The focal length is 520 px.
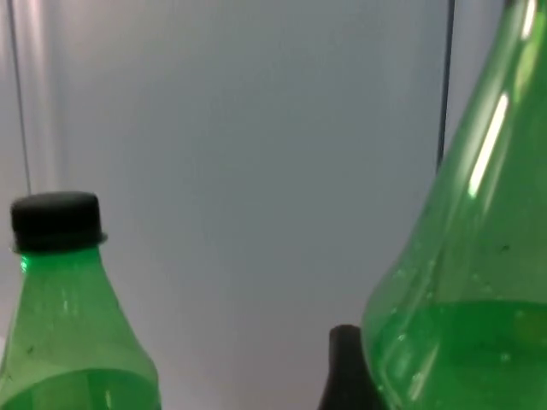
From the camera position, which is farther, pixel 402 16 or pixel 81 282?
pixel 402 16

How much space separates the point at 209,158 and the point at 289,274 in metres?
0.099

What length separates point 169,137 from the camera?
0.384 metres

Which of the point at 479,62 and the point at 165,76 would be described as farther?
the point at 165,76

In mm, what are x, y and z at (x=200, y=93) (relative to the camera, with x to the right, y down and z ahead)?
(-50, -88, 362)

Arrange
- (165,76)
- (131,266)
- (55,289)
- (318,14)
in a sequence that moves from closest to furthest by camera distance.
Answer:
(55,289)
(318,14)
(165,76)
(131,266)

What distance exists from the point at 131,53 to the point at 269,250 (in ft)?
0.590

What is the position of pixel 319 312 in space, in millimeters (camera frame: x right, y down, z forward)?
(31, 61, 344)

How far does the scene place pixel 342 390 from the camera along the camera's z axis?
0.085 meters

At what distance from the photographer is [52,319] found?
0.183 m

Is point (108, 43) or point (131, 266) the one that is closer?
point (108, 43)

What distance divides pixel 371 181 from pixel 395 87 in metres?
0.054

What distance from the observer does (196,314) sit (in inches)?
16.04

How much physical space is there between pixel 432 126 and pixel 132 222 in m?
0.250

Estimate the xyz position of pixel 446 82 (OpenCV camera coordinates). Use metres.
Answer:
(0.092, -0.073, 0.278)

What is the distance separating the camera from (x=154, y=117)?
0.389 metres

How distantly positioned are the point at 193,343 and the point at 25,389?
237mm

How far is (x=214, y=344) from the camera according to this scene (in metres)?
0.403

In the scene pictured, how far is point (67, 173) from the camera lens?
446 millimetres

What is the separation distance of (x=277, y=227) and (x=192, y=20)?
0.496 ft

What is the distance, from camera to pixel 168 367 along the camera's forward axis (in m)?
0.438

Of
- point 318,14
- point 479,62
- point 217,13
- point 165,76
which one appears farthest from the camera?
point 165,76

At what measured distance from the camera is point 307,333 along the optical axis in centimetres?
35.3
